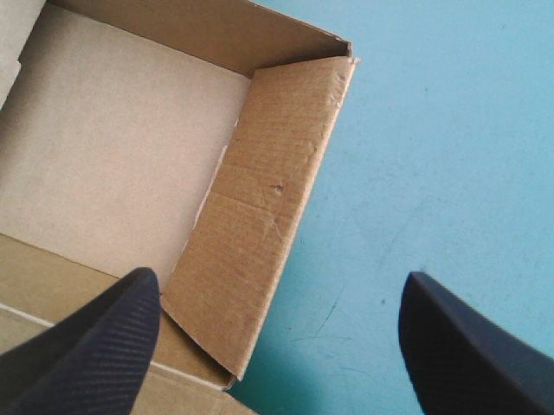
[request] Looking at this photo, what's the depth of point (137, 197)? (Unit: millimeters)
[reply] 317 millimeters
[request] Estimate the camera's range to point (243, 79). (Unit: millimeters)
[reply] 328 millimeters
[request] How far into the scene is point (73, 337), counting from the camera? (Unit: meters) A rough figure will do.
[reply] 0.08 meters
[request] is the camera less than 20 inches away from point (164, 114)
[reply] yes
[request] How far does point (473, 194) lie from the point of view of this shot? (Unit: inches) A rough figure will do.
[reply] 13 inches
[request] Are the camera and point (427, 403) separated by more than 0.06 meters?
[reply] yes
